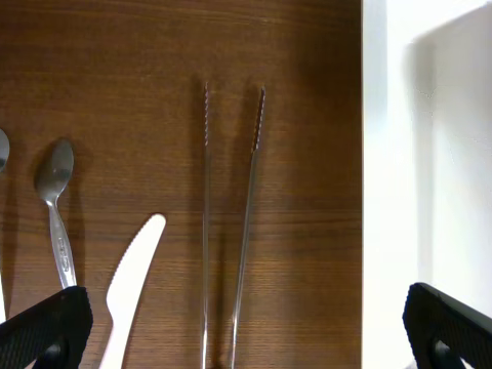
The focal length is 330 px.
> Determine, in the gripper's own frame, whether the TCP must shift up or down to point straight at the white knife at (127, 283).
down
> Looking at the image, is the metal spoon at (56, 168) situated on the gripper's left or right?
left
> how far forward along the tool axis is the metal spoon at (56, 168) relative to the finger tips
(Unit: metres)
0.144
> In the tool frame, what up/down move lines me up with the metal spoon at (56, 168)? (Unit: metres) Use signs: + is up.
-0.020
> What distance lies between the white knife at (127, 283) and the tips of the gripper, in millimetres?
170
